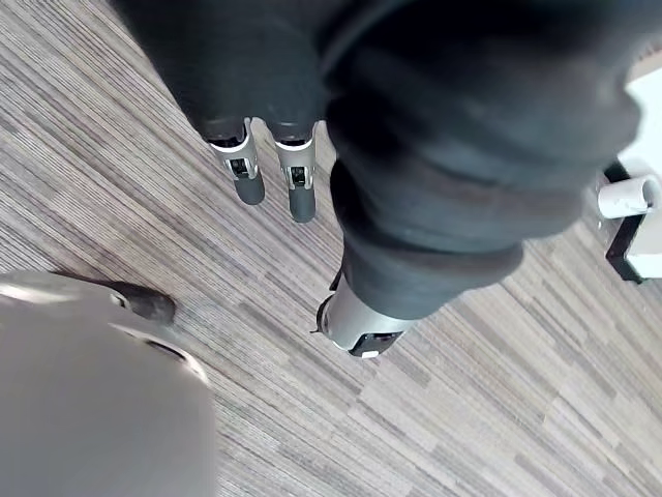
| greater camera distance (the point at (100, 106), the point at (562, 207)) | the point at (100, 106) |
| distance camera to the point at (114, 78) | 480 mm |
| far object the point at (34, 454) vs the point at (83, 151) | the point at (83, 151) |
| distance from camera to the point at (258, 369) | 548 mm |
| spatial distance the point at (114, 78) to the point at (258, 369) | 517 mm |
| the point at (152, 463) depth | 141 mm |
